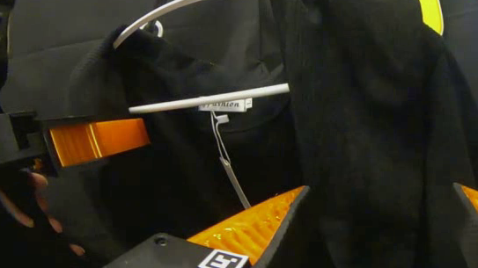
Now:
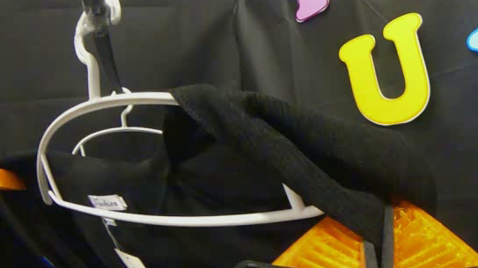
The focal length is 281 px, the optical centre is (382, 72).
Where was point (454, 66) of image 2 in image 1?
[465, 9]
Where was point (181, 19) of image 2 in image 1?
out of view
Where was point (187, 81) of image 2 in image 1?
[208, 22]
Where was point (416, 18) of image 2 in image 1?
out of view
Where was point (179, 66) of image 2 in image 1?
[200, 8]
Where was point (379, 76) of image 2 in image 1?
hidden
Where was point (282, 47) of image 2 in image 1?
out of view
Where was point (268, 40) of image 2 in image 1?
out of view
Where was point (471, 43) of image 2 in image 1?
out of view
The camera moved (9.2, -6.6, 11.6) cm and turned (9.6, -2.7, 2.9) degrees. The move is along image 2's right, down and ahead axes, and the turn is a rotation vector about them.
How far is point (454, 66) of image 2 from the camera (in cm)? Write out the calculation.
Same point in image 1: (465, 9)
Lens distortion: too large to triangulate
Estimated depth ≈ 63.1 cm
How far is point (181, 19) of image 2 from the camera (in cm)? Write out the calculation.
Same point in image 1: out of view, so can't triangulate
Estimated depth ≈ 92.8 cm
